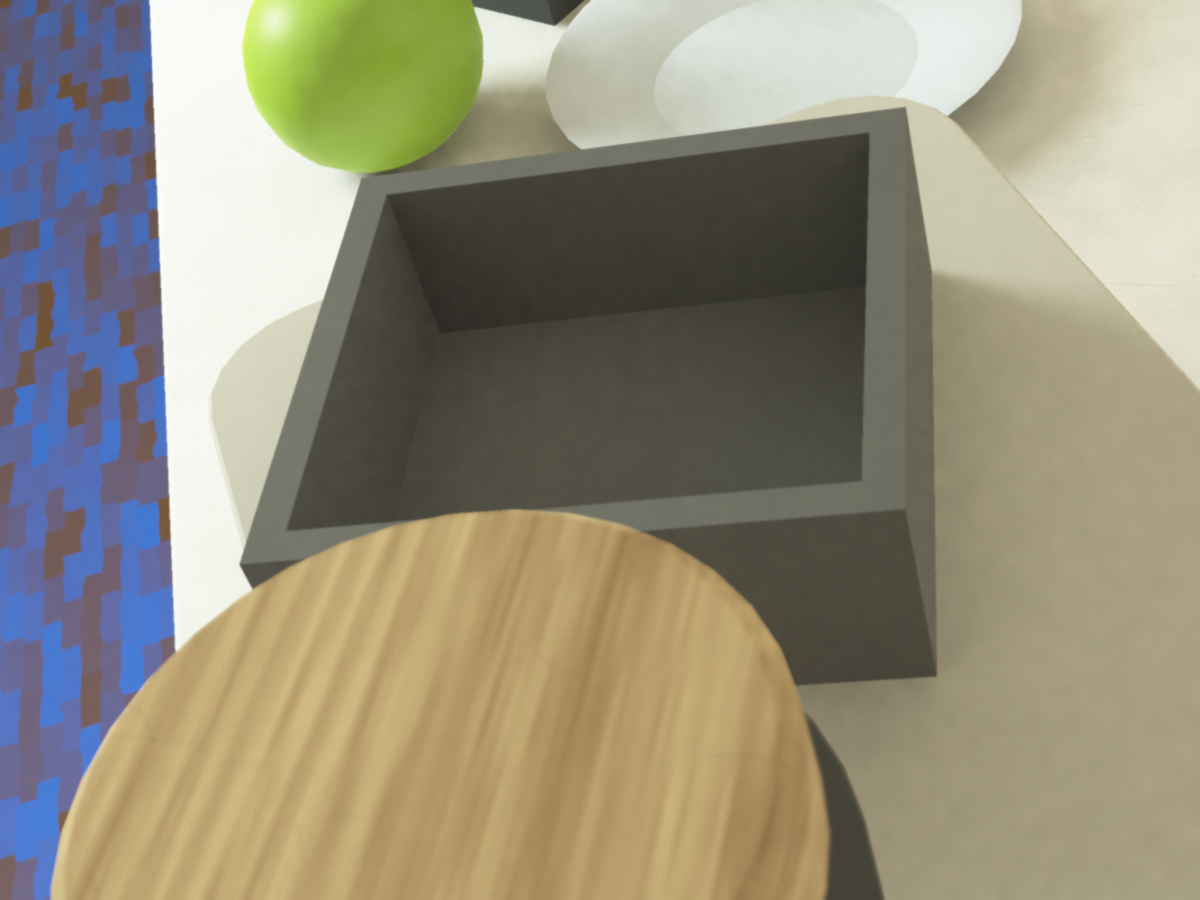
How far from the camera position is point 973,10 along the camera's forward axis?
67.9 centimetres

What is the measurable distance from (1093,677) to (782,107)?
0.42 metres

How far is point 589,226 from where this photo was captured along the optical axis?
1.174 ft

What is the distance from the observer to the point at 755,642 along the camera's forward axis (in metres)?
0.16

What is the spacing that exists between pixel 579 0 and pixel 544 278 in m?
0.42

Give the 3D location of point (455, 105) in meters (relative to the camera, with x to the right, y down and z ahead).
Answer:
(-0.050, -0.118, 0.687)

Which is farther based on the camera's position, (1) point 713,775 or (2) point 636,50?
(2) point 636,50

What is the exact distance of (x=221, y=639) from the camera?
0.18 meters

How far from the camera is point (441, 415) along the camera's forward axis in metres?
0.36

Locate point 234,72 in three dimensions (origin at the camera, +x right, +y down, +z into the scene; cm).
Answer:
(-14.5, -15.0, 79.3)

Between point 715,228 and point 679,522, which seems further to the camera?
point 715,228

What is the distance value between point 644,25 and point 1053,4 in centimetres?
14.5

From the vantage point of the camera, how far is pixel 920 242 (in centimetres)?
34.4

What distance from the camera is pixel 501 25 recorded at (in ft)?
2.53

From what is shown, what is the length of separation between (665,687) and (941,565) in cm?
15.8

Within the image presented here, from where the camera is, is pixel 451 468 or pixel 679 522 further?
pixel 451 468

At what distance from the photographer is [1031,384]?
0.34 m
